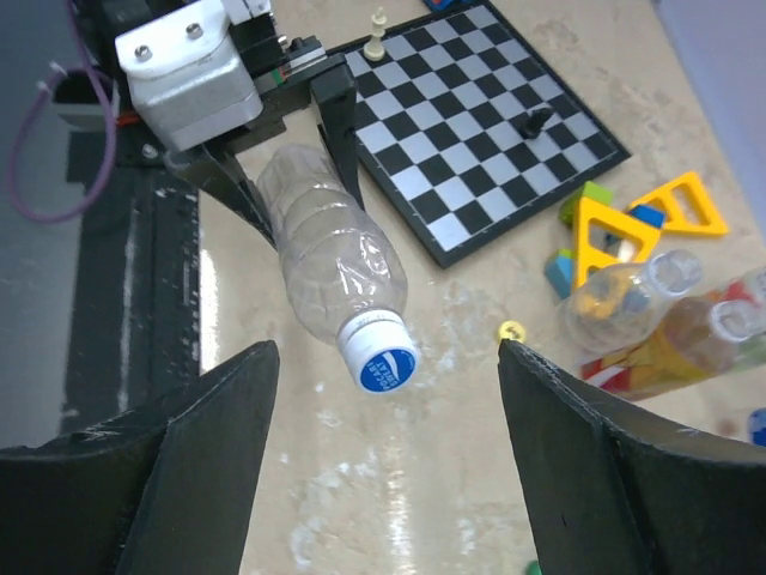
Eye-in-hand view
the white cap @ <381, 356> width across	0.028 m
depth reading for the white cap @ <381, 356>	0.191 m
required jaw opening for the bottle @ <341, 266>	0.055 m
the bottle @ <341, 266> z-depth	0.217 m
